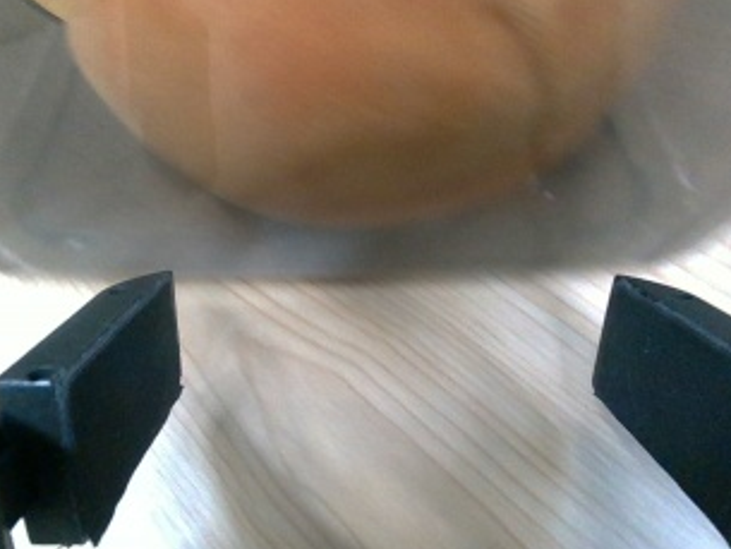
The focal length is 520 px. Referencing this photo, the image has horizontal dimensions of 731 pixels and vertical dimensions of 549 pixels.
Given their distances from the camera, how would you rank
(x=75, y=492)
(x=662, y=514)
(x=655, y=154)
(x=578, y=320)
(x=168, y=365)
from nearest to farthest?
(x=75, y=492) → (x=168, y=365) → (x=662, y=514) → (x=578, y=320) → (x=655, y=154)

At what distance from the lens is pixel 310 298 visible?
0.414 feet

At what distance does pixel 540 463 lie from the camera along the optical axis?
10.8 centimetres

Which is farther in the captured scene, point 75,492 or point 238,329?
point 238,329

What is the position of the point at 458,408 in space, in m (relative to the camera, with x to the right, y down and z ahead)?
(0.020, 0.029, 0.113)

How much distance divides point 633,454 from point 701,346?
0.158ft

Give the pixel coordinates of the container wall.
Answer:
(8, 181)

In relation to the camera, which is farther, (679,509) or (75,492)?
(679,509)

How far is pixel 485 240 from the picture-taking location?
0.447 ft

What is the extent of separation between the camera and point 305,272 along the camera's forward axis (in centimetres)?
13.0

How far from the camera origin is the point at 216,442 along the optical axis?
0.108m

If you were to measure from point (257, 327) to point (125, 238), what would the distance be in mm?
45

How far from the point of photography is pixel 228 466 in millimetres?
106

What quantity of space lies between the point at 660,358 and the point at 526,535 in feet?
0.150

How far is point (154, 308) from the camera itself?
0.255 ft

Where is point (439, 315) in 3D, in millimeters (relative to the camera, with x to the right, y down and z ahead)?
(17, 10, 125)

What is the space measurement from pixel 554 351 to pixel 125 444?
92 mm

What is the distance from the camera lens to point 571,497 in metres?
0.105
